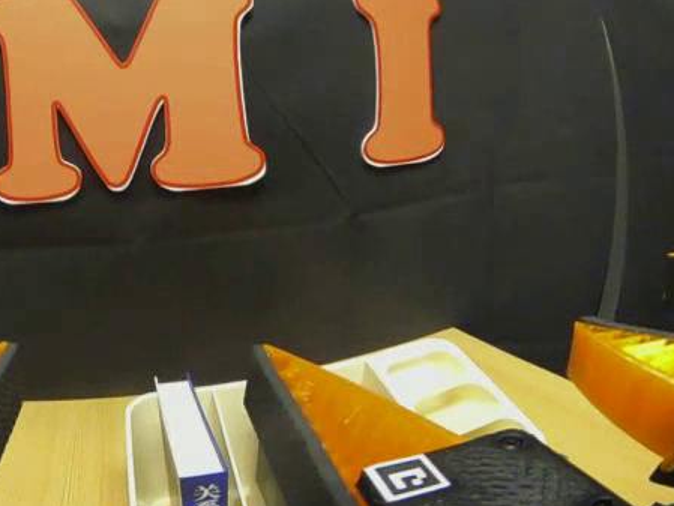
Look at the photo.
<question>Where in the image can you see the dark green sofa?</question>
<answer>Not found.</answer>
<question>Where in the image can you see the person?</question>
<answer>No person visible.</answer>
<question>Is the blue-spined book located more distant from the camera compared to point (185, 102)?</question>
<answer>No.</answer>
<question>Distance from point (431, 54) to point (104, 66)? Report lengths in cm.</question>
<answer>51.3 cm.</answer>
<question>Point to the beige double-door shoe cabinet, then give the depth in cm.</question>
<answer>Can't see any beige double-door shoe cabinet.</answer>
